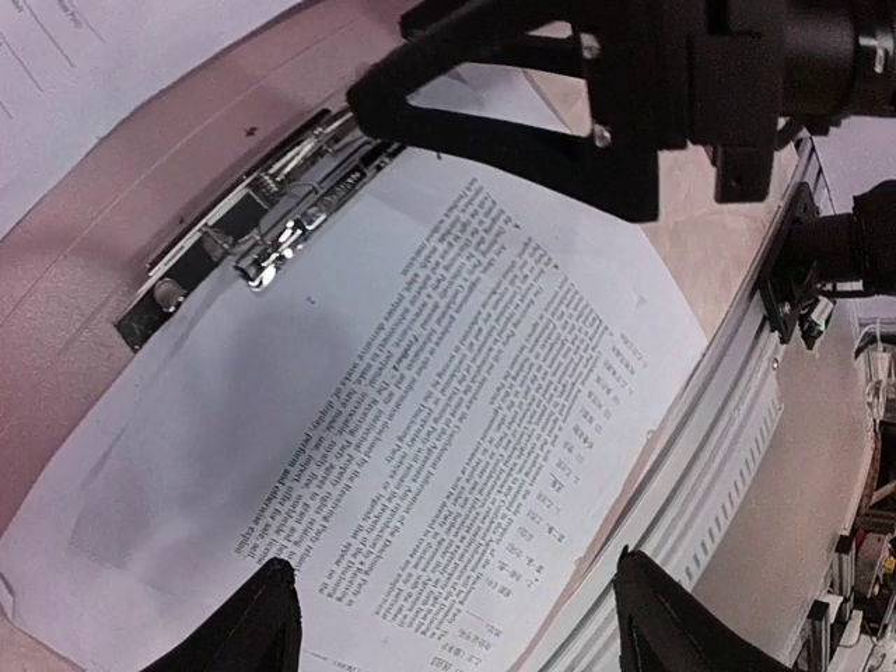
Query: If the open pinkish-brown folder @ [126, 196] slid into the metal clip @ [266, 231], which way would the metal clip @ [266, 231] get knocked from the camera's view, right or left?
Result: right
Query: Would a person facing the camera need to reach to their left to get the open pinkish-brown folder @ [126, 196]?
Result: no
